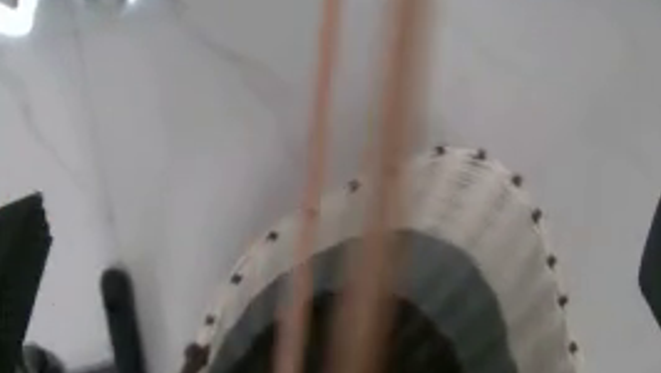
Camera-to-point (190, 200) range in cm?
111 centimeters

quick q: point (547, 21) under 80 centimeters from the cam?
No

From point (562, 21), how far is point (438, 135) in cm?
27 centimeters

Tell me if point (438, 135) is beyond 200 centimeters from the camera.
No

Give me the depth of point (125, 23). (Unit: cm)
117 centimeters

What's the depth of point (634, 232) in this frame in cm?
114 centimeters

